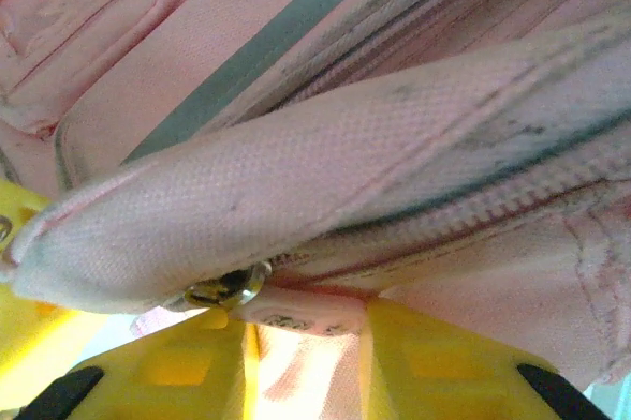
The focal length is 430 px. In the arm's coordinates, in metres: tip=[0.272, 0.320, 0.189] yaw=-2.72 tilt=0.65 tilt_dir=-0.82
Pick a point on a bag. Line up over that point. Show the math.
Bag: at (387, 109)
Where the gripper would land: (305, 323)
Offset right in the picture ≈ 0.021 m
Offset up in the picture ≈ 0.038 m
Picture right, in the arm's axes = (cos(yaw), sin(yaw)) = (cos(-2.72), sin(-2.72)) = (-0.912, -0.409)
Picture up, in the arm's axes = (-sin(yaw), cos(yaw)) = (0.409, -0.912)
Move = offset right · picture right + offset up · picture up = 0.021 · (-0.912, -0.409) + 0.038 · (0.409, -0.912) = (-0.004, -0.043) m
Goal = tip + move = (0.272, 0.320) + (-0.004, -0.043) = (0.268, 0.277) m
Length of the move = √((-0.004)² + (-0.043)²) = 0.043 m
Lined up before moving (within 0.02 m)? 0.043 ≥ 0.02, so no
